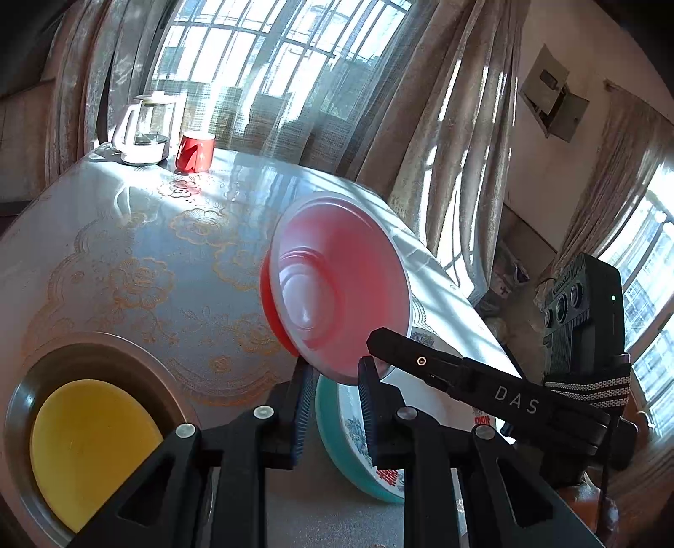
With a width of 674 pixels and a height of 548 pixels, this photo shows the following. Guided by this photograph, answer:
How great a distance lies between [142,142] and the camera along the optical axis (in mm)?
395

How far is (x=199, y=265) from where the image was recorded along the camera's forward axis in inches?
12.00

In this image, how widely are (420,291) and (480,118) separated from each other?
0.96 metres

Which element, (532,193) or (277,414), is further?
(532,193)

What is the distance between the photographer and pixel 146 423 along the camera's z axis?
0.12 meters

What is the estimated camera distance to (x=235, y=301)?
0.29 meters

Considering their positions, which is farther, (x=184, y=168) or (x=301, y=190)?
(x=301, y=190)

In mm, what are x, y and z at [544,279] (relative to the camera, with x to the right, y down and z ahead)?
(1630, -115, 1529)

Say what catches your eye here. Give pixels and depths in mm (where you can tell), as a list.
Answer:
- yellow plate (92, 447)
- steel dish (25, 404)
- glass kettle (143, 130)
- pink bowl (341, 282): 186 mm
- teal-backed bowl (332, 429): 197 mm
- desk (139, 252): 270 mm

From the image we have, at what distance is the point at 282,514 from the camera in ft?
0.48

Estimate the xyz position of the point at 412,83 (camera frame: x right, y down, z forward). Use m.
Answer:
(0.310, -0.844, 0.743)

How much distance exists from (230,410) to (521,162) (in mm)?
2337

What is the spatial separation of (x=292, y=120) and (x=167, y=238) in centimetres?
86.3

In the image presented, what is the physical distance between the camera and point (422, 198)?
3.180ft

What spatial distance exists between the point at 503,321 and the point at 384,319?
2.21 metres

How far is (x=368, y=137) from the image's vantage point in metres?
0.97

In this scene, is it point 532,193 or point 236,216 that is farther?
point 532,193

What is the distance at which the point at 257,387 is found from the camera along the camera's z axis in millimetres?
226
